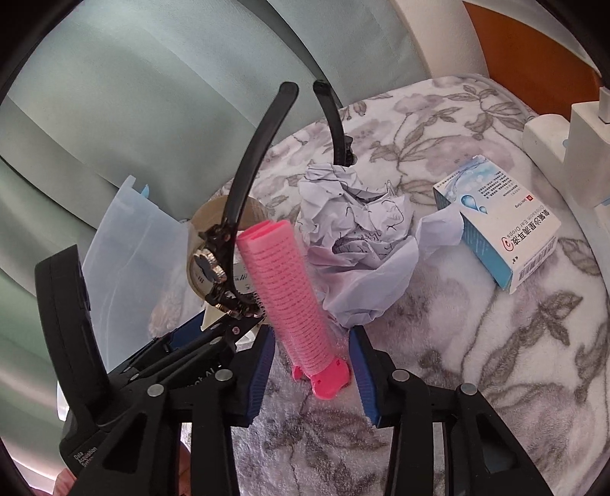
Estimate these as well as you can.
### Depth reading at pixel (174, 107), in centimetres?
Along the camera's viewing axis, pixel (174, 107) is 21.9cm out.

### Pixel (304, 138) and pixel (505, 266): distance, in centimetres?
Between pixel (304, 138) and pixel (505, 266), the distance is 28.4cm.

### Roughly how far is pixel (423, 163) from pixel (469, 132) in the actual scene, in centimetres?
distance from pixel (423, 163) to pixel (469, 132) is roughly 5.9cm

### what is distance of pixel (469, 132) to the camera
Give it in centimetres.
Pixel (469, 132) is at a depth of 14.1cm.

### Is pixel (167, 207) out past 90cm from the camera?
no

